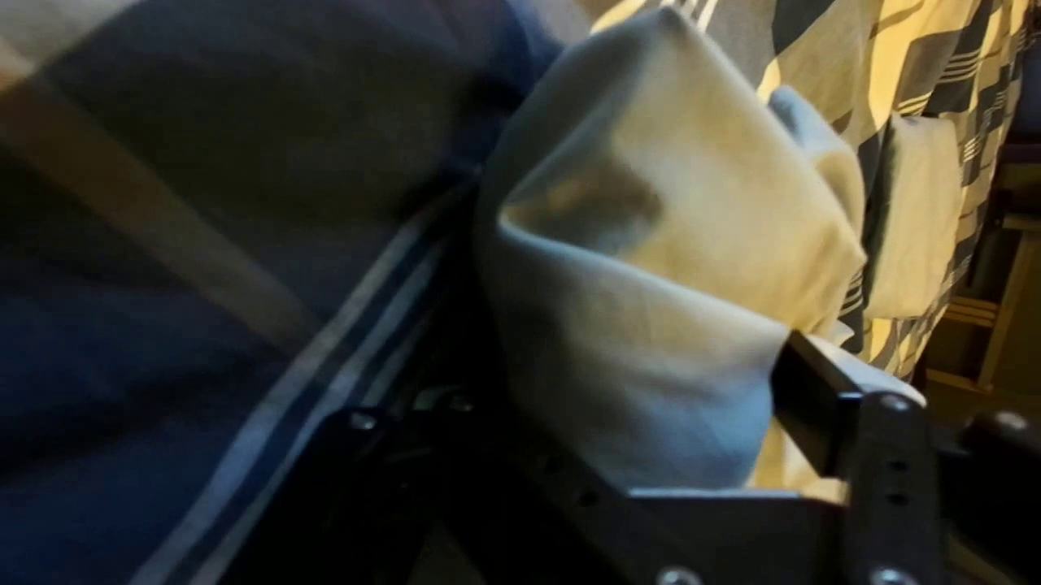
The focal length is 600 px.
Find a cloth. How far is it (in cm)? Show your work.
Pixel: (920, 205)
Edges: (903, 316), (931, 118)
Apparent size = sqrt((931 - 903)^2 + (316 - 118)^2) = 200 px
Physical size: about 17.6 cm
Depth = focal length * physical size / apparent size = 600 * 17.6 / 200 = 52.8 cm
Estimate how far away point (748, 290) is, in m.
0.125
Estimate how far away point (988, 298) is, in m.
2.600
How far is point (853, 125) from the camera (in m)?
0.382
